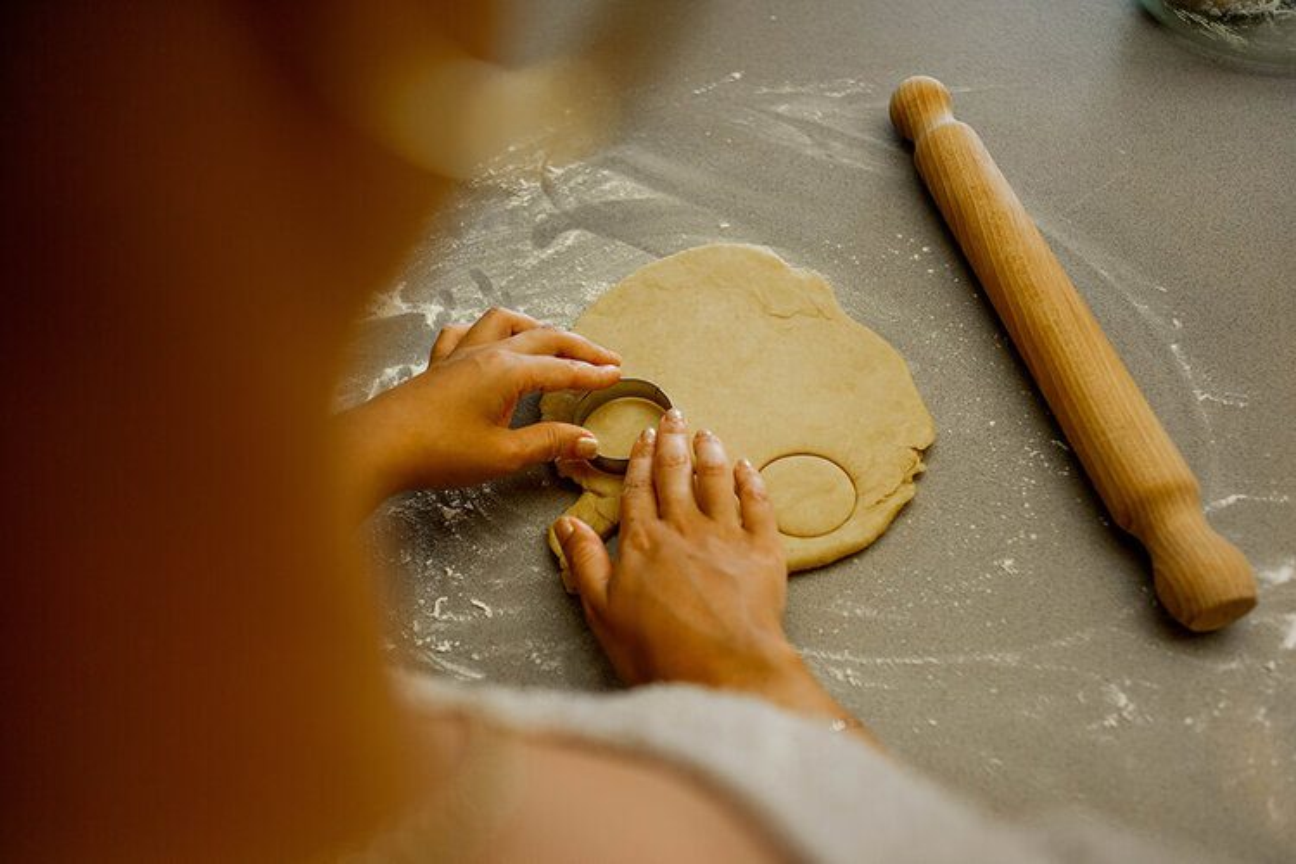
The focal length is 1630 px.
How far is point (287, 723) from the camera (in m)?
0.597
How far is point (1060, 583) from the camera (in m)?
0.949
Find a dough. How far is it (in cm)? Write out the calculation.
Pixel: (766, 391)
Edges: (614, 287), (911, 491)
Size in the image = sqrt((911 - 614)^2 + (491 - 287)^2) = 360 px
Physical size ≈ 22.4 cm
Distance = focal length * physical size / size in the image = 1630 * 22.4 / 360 = 101.4 cm
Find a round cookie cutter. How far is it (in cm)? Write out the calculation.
Pixel: (612, 396)
Edges: (590, 462), (641, 379)
Size in the image = sqrt((641 - 590)^2 + (462 - 379)^2) = 97 px
Physical size ≈ 6.1 cm
Distance = focal length * physical size / size in the image = 1630 * 6.1 / 97 = 102.5 cm
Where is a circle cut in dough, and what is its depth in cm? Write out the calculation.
Pixel: (809, 495)
Edges: (761, 469), (849, 517)
Size in the image = sqrt((849 - 761)^2 + (517 - 469)^2) = 100 px
Physical size ≈ 6.0 cm
Distance = focal length * physical size / size in the image = 1630 * 6.0 / 100 = 97.8 cm
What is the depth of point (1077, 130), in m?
1.178
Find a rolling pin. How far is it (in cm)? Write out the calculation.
Pixel: (1077, 367)
Edges: (906, 82), (1227, 621)
Size in the image = sqrt((1227 - 906)^2 + (621 - 82)^2) = 627 px
Physical size ≈ 37.9 cm
Distance = focal length * physical size / size in the image = 1630 * 37.9 / 627 = 98.5 cm
